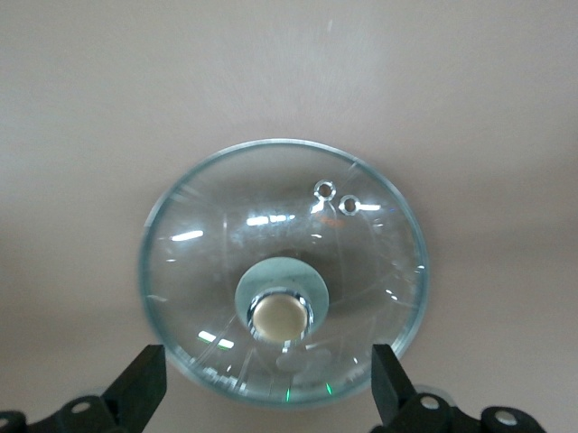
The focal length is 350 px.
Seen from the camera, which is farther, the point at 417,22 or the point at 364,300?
the point at 364,300

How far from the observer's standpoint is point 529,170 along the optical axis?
269 millimetres

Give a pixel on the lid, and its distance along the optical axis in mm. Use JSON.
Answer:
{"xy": [209, 244], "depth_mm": 283}

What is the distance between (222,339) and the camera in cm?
30.3

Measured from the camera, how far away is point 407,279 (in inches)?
11.39

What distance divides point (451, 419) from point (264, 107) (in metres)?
0.22

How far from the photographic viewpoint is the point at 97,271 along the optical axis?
288 mm

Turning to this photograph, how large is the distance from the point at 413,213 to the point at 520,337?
6.01 inches

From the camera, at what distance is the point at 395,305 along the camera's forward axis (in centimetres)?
29.5

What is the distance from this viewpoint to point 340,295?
293 mm

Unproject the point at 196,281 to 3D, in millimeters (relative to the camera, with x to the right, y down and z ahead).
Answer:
(-79, 51, 290)

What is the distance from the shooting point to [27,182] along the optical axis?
0.887 ft

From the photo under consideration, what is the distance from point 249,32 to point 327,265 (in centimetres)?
18.5

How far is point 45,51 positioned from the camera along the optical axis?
0.813 feet

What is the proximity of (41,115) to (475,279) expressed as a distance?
364mm

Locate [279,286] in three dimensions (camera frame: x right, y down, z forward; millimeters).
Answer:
(-8, 46, 242)

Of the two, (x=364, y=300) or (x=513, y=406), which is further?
(x=513, y=406)
